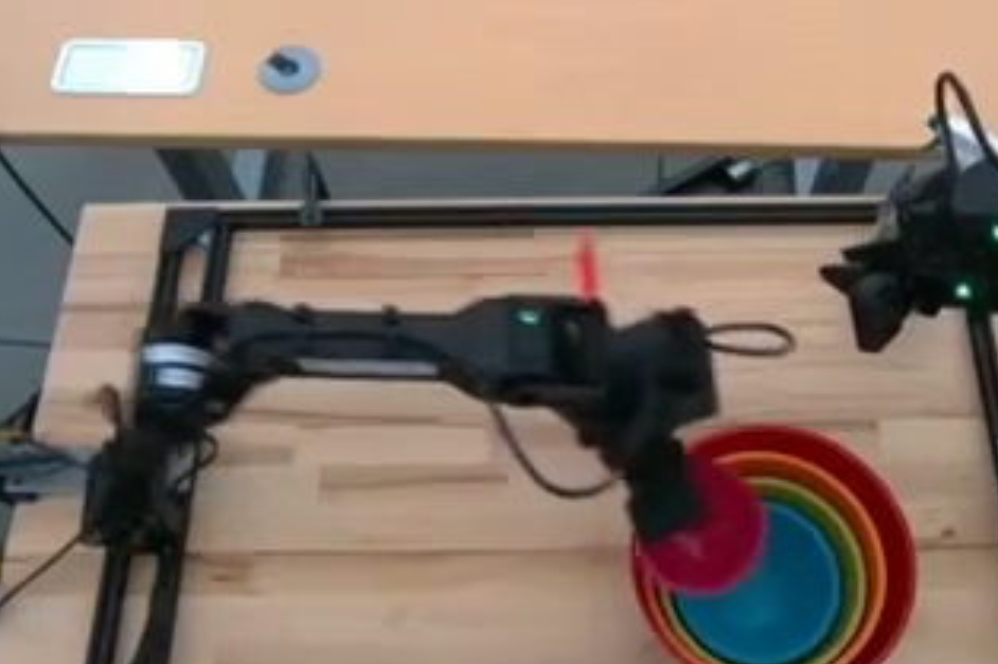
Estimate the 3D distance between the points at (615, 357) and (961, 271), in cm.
27.4
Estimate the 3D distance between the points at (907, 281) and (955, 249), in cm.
4.9
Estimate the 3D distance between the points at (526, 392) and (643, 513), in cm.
15.8
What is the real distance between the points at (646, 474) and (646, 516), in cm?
4.0
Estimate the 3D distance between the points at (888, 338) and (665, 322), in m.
0.18
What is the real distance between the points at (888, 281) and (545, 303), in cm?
26.1
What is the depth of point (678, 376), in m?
0.72
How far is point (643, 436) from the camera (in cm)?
81.0
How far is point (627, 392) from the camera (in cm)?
74.0
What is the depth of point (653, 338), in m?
0.71
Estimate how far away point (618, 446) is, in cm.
80.6
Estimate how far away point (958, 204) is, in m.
0.77
